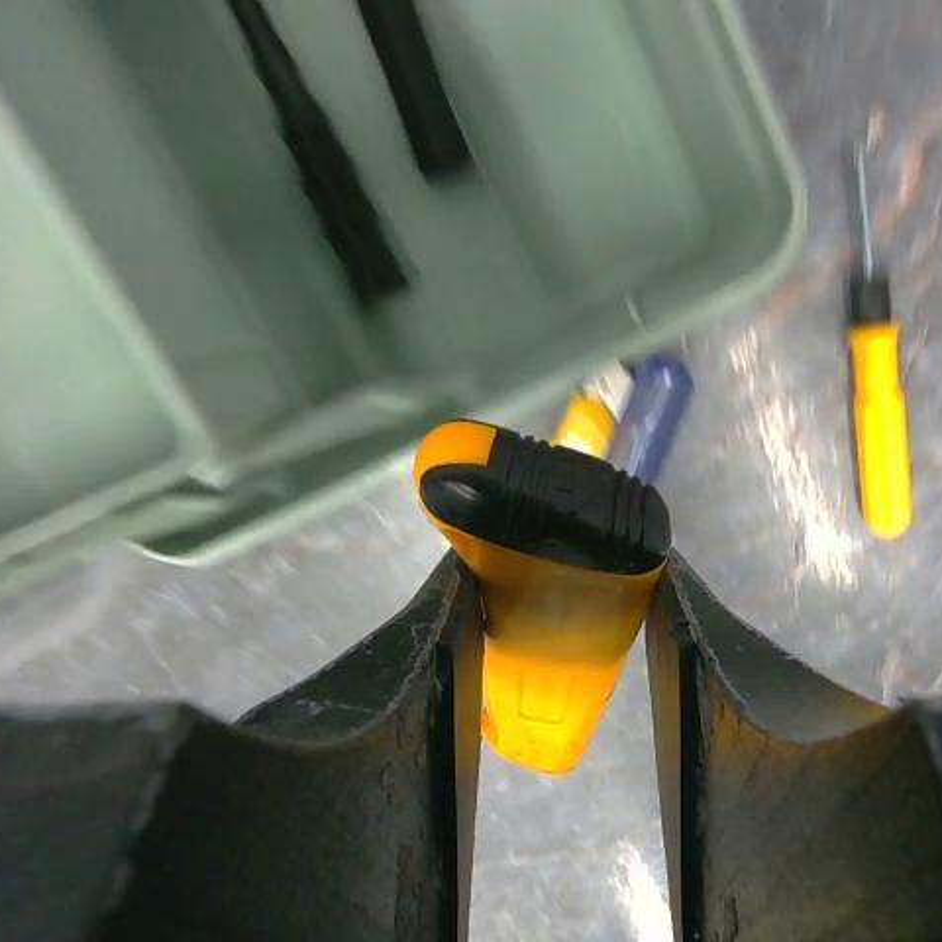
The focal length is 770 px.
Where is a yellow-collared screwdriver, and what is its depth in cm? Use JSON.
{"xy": [882, 430], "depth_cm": 28.9}
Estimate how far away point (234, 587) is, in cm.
35.2
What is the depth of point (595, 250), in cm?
29.8
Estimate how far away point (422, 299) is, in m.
0.306
